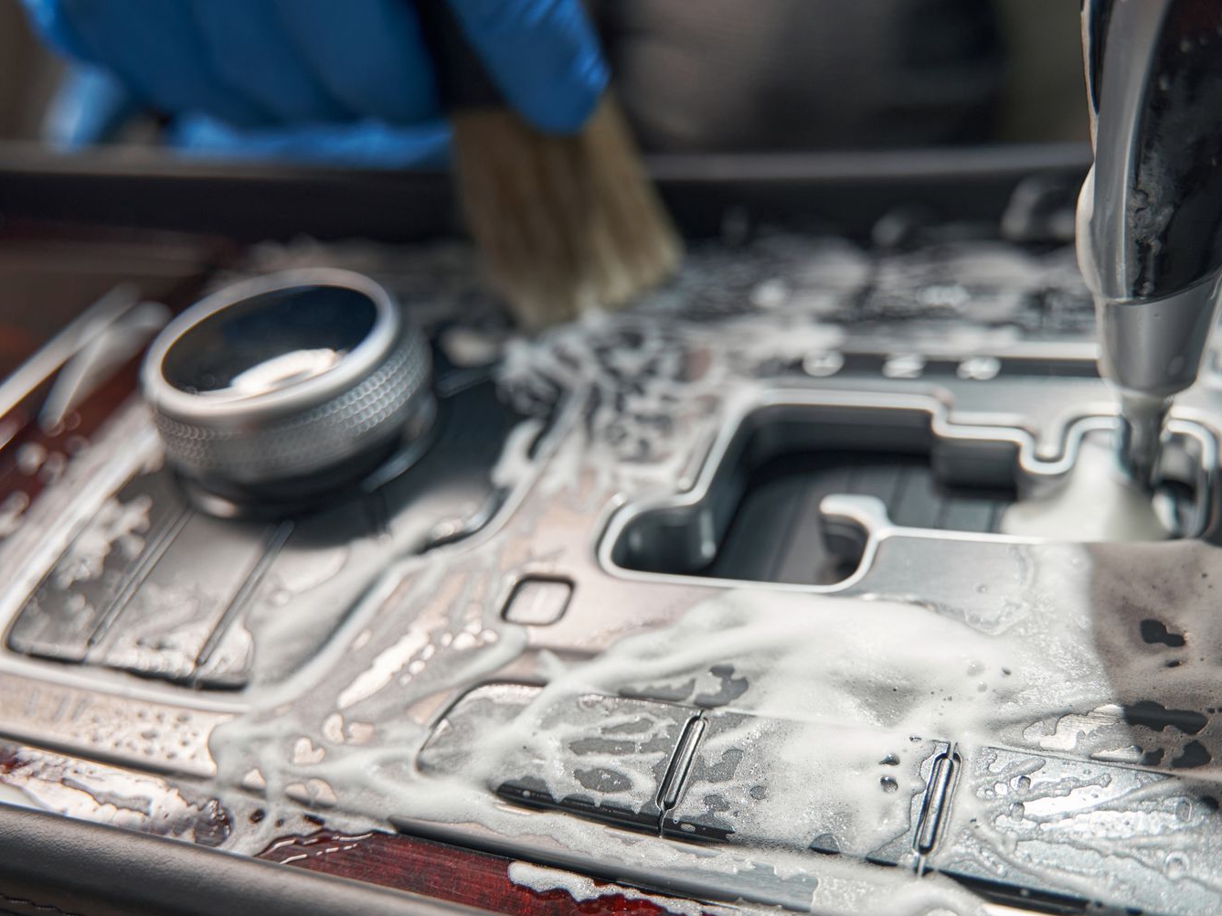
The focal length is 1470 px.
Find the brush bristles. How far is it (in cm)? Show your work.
Pixel: (561, 213)
Opposite edges: (454, 114), (645, 290)
Apparent size = sqrt((645 - 454)^2 + (290 - 114)^2) = 260 px
Real size ≈ 5.6 cm
Depth = focal length * real size / apparent size = 1470 * 5.6 / 260 = 31.7 cm
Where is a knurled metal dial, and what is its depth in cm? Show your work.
Pixel: (285, 385)
Opposite edges: (155, 412), (426, 353)
Apparent size = sqrt((426 - 155)^2 + (412 - 353)^2) = 277 px
Real size ≈ 5.1 cm
Depth = focal length * real size / apparent size = 1470 * 5.1 / 277 = 27.1 cm
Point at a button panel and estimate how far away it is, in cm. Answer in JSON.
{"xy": [866, 797], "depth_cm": 21.1}
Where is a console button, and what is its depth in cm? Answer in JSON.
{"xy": [1096, 836], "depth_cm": 20.1}
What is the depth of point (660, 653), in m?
0.237
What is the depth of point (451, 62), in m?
0.304
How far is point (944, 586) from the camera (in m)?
0.236
